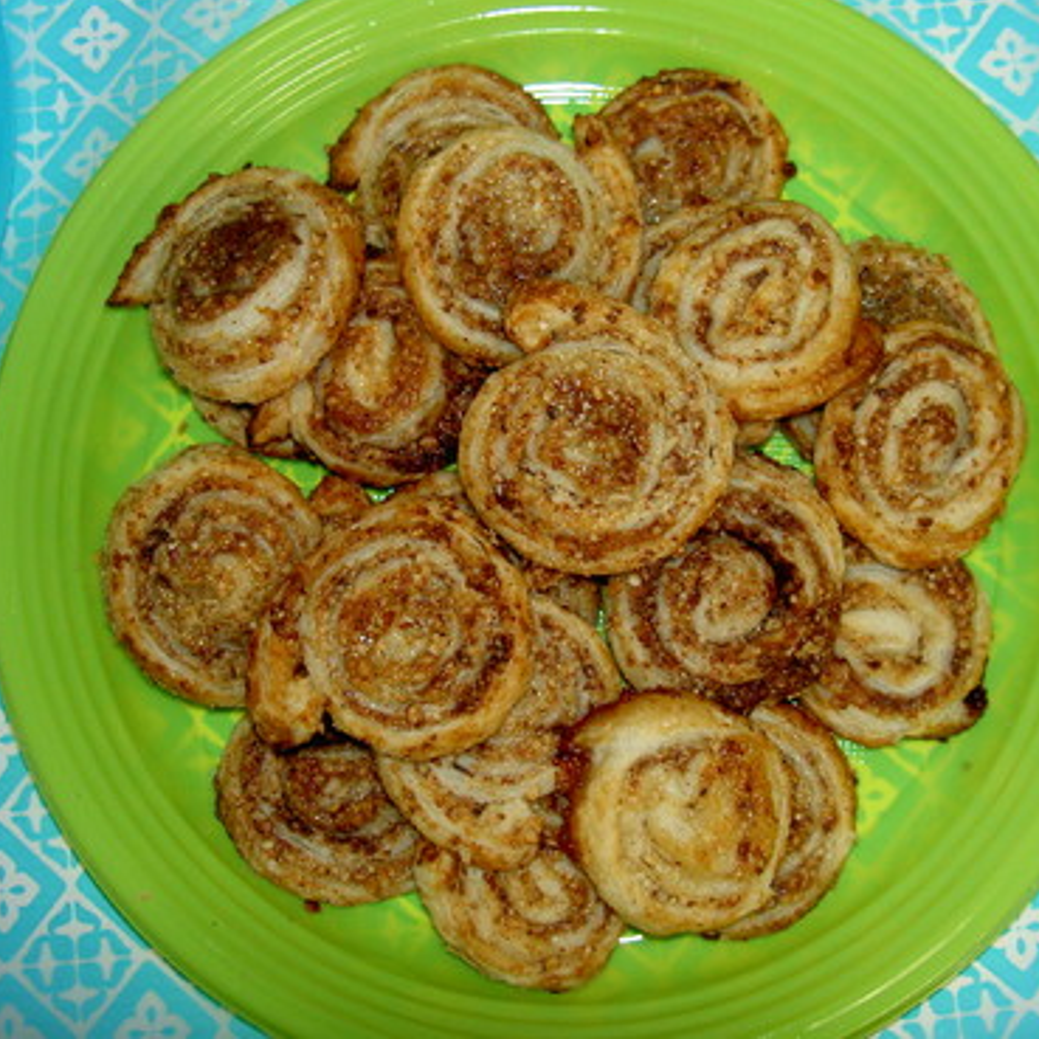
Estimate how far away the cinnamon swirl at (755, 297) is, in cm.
35.4
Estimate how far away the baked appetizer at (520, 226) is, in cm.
36.4
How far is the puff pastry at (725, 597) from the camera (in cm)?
35.3
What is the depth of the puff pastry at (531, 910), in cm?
35.3
